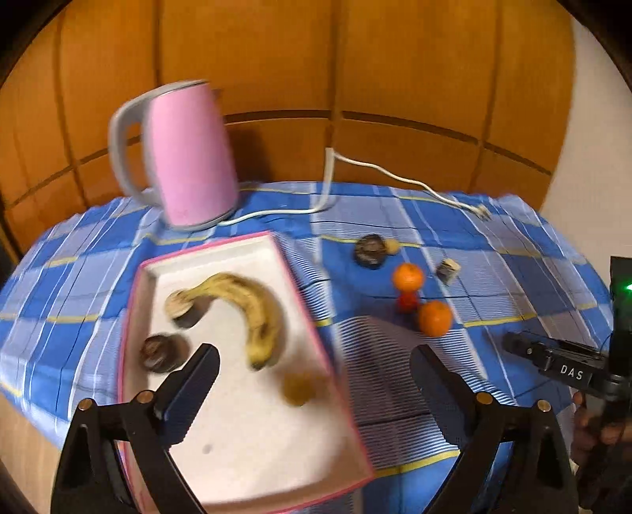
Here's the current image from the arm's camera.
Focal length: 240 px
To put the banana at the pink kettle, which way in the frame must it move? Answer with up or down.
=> Up
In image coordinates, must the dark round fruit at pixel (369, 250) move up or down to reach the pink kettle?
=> Up
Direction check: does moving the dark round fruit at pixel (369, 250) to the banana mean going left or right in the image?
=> Left
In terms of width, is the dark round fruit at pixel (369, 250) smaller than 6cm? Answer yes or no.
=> Yes
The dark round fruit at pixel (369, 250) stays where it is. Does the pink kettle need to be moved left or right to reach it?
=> Right
